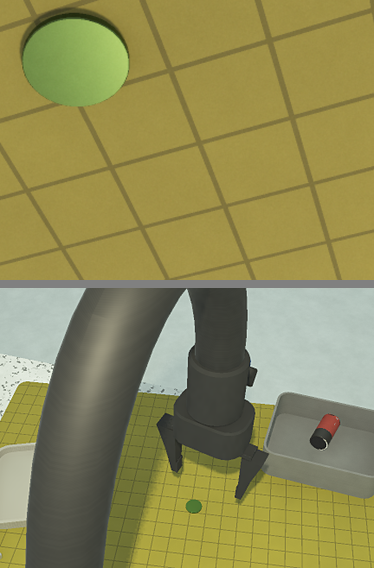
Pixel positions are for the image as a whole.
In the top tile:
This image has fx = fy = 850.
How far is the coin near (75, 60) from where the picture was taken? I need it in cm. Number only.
16.4
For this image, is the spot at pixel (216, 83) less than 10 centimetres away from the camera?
no
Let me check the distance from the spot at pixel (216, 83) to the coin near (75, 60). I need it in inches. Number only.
1.1
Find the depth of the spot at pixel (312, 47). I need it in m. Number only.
0.168
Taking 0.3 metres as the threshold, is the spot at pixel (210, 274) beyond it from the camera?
no
